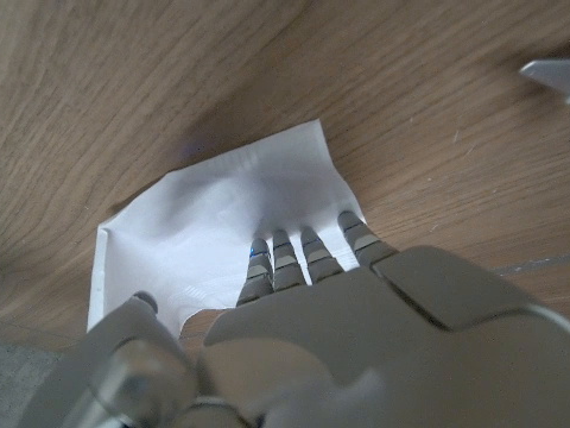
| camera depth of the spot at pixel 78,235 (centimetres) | 21 |
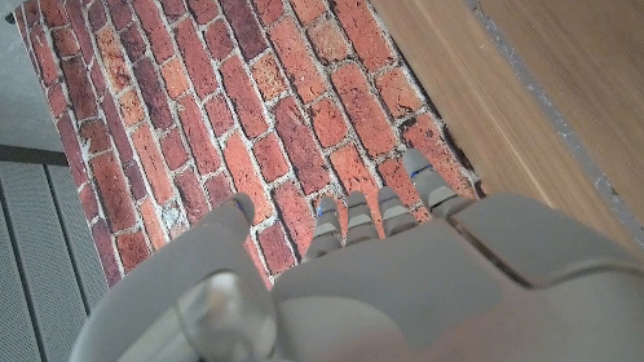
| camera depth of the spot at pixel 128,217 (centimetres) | 68 |
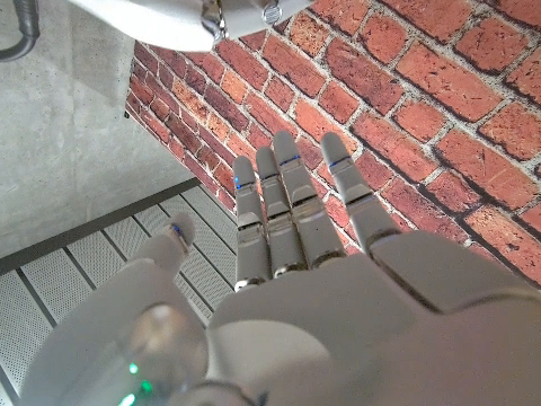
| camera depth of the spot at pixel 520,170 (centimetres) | 50 |
